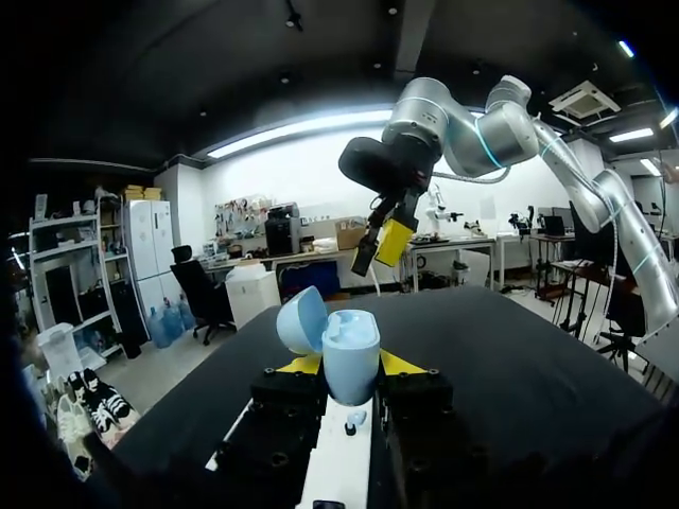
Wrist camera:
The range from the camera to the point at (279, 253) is 8.9ft.
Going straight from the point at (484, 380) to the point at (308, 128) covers 10.5ft.
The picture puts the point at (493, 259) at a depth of 7.2ft.
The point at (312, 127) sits 8.4ft from the camera.
